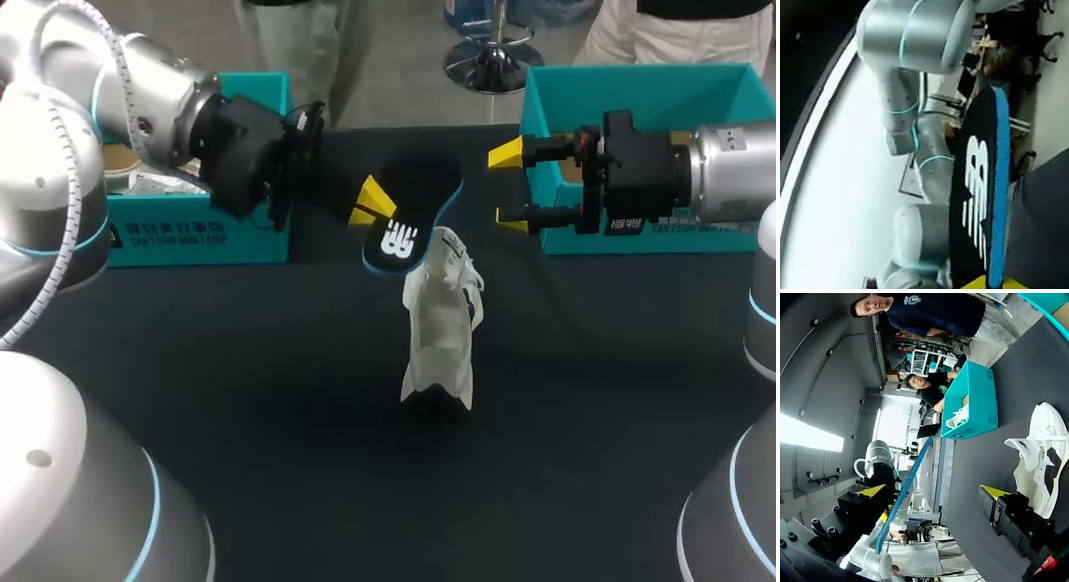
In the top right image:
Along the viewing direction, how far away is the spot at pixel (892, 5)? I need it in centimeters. Depth: 39.6 centimeters.
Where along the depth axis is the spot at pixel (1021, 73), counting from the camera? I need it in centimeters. The depth is 325.9 centimeters.
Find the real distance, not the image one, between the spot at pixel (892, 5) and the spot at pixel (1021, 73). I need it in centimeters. I get 320.2 centimeters.
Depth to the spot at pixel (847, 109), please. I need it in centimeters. Roughly 355.3 centimeters from the viewpoint.
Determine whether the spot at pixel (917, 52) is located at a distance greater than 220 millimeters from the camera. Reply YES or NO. YES
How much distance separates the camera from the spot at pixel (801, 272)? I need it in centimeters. It's about 273.8 centimeters away.
